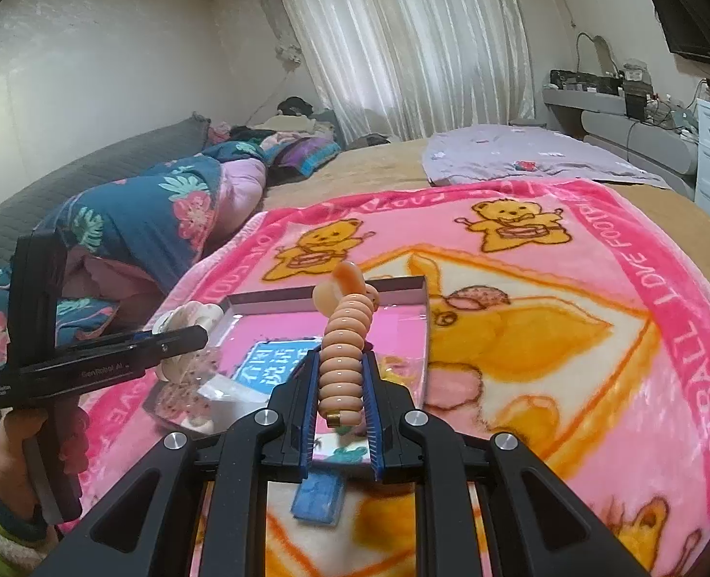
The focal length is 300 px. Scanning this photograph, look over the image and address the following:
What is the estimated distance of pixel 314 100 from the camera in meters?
2.36

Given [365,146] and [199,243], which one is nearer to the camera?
[199,243]

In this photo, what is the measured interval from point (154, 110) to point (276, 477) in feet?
7.76

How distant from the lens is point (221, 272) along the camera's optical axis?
1.963ft

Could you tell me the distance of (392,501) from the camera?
0.583 feet

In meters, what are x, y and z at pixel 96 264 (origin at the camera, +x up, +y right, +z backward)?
(0.055, -0.595, -0.491)

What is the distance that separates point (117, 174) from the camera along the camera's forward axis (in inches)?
43.16

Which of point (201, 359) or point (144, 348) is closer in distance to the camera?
point (144, 348)

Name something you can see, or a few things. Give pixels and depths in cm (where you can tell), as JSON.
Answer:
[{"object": "peach ribbed spiral hair tie", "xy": [345, 351]}, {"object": "box", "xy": [393, 324], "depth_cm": 34.2}]

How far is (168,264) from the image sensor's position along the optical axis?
0.53m

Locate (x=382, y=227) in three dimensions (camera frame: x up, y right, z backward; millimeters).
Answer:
(121, 55, -581)

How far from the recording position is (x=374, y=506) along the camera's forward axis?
17.8 centimetres

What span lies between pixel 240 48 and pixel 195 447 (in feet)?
10.89

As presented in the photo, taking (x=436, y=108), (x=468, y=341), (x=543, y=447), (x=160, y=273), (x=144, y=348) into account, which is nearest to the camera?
(x=144, y=348)

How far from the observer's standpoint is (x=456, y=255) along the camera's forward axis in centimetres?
43.0

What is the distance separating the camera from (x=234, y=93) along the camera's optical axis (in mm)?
2280

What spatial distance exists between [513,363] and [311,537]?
0.762 ft

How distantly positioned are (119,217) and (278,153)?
99.1 centimetres
